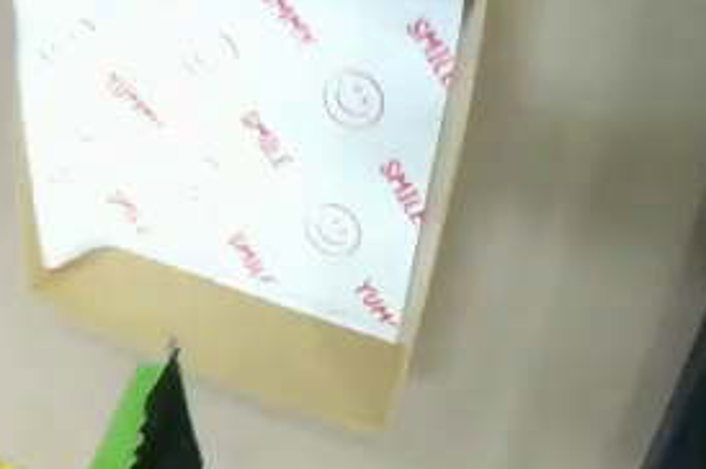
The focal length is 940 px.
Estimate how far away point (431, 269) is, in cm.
27.8
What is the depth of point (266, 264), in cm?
29.5
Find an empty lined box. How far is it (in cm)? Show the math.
Location: (248, 140)
Edge pixels: (18, 103), (450, 189)
Size in the image = sqrt((450 - 18)**2 + (189 - 103)**2) = 440 px
True size ~ 13.3 cm
Distance = focal length * true size / size in the image = 940 * 13.3 / 440 = 28.4 cm
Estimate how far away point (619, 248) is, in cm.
26.1
